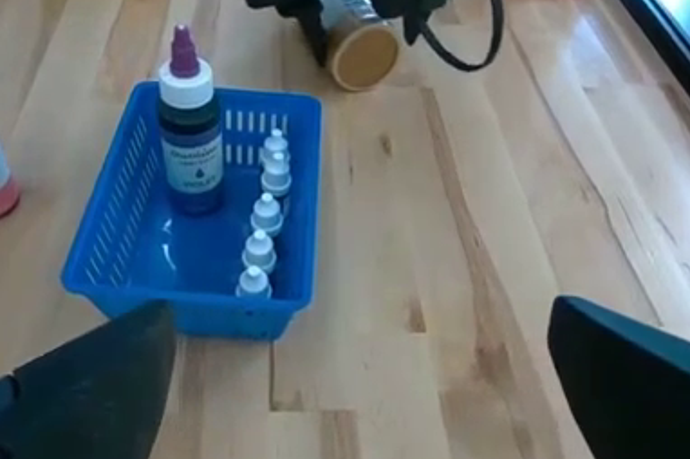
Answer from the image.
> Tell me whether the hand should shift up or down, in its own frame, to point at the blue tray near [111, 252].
In gripper coordinates, the vertical direction toward the blue tray near [111, 252] is down.
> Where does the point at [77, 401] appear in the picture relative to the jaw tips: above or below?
The point at [77, 401] appears below the jaw tips in the picture.
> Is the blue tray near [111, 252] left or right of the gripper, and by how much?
It comes to 120 millimetres to the left.
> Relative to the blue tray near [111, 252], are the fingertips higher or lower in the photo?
In the photo, the fingertips appear lower than the blue tray near [111, 252].
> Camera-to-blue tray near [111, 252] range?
The blue tray near [111, 252] sits about 306 millimetres away.
